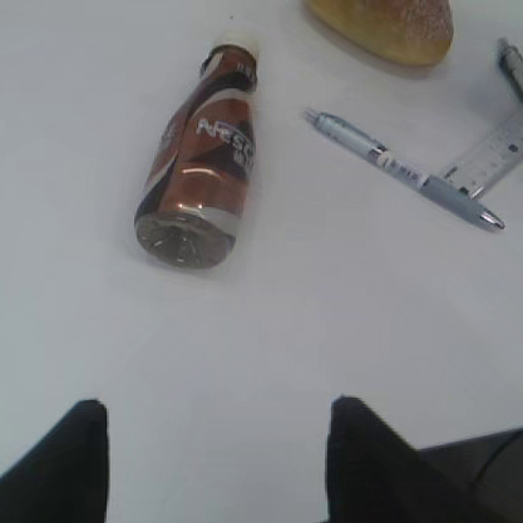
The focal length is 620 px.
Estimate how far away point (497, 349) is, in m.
0.362
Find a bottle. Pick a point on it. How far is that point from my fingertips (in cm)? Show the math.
Where the fingertips would meet: at (217, 443), depth ≈ 12.0 cm
Bottle: at (196, 188), depth ≈ 32.9 cm
Ahead = object depth - fingertip depth = 32.9 - 12.0 = 20.9 cm
Right of the fingertips ≈ -0.8 cm
Down from the fingertips ≈ -8.1 cm
Distance = sqrt(ahead^2 + right^2 + down^2) = sqrt(20.9^2 + (-0.8)^2 + (-8.1)^2) = 22.4 cm
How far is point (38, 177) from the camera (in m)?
0.394
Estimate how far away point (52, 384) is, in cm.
33.7
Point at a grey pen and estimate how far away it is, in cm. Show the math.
Position in the image: (335, 128)
Opposite edges: (306, 110), (501, 228)
Apparent size = sqrt((501 - 306)^2 + (228 - 110)^2) = 228 px
True size ≈ 14.8 cm
Distance from the camera = focal length * true size / apparent size = 620 * 14.8 / 228 = 40.2 cm
